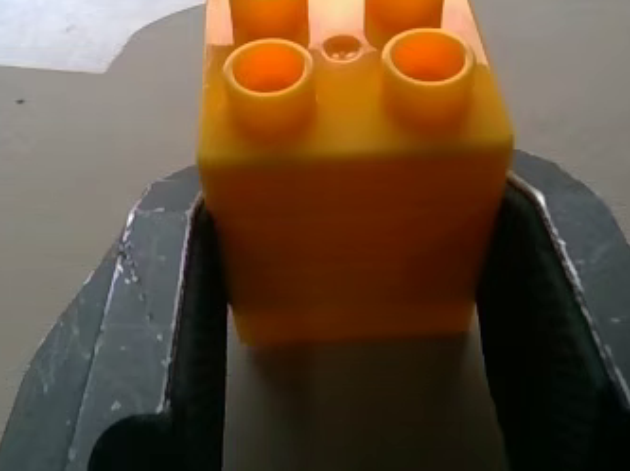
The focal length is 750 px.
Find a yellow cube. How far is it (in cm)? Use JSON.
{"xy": [350, 163], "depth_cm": 7.4}
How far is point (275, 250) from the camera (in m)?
0.084
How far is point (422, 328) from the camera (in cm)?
9.5
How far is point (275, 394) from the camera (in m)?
0.093
